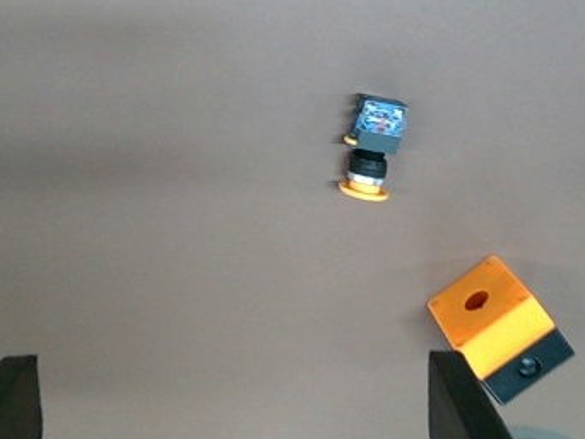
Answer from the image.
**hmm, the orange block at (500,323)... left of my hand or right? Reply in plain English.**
To center on the orange block at (500,323), the arm must translate right.

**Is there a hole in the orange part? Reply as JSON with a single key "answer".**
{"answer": "yes"}

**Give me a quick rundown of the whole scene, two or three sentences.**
A plain grey surface holds an orange, box-like part with a hole in it and a dark section at one end, plus a smaller device with a blue body, a black middle and a yellow ring. Dark gripper fingers poke in at the bottom left and bottom right. Most of the surface is empty.

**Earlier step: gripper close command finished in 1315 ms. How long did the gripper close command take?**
The gripper close command took 1315 ms.

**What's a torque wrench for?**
It tightens a fastener to a set torque so it's neither too loose nor overtightened.

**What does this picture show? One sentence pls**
It shows a wrist camera view of a grey surface with an orange and dark boxy part and a small blue, black and yellow device on the right side.

